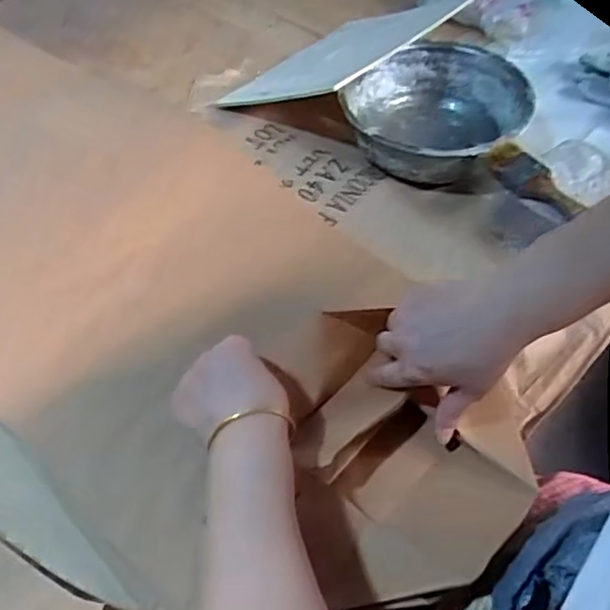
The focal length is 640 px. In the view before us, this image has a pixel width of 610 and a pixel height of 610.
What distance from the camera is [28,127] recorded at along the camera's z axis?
73.4 centimetres

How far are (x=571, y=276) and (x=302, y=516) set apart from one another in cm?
25.4

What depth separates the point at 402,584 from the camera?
0.430 metres

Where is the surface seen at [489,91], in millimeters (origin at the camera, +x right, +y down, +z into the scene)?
(221, -255, 760)

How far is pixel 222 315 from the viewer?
23.23 inches

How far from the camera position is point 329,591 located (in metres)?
0.431

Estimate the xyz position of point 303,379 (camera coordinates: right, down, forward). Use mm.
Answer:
(-1, 65, 549)

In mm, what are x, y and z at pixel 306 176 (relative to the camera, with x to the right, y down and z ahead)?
(1, -150, 741)

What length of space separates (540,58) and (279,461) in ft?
2.399

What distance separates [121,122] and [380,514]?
0.566 metres

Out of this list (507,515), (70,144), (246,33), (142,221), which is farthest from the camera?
(246,33)

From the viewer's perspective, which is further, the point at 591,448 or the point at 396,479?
the point at 591,448

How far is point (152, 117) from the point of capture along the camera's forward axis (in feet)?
2.632

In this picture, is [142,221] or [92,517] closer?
[92,517]

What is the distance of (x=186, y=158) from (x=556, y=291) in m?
0.461

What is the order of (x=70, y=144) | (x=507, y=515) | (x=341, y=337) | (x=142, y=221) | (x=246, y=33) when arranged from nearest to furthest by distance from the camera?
(x=507, y=515), (x=341, y=337), (x=142, y=221), (x=70, y=144), (x=246, y=33)

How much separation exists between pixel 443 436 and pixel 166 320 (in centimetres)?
26.5

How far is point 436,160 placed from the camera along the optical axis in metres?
0.665

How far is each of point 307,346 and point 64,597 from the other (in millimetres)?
261

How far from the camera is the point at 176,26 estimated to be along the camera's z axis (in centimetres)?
98.5

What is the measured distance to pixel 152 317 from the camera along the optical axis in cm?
58.3

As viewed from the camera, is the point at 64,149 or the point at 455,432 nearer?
the point at 455,432

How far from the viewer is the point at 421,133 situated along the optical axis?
0.754 meters
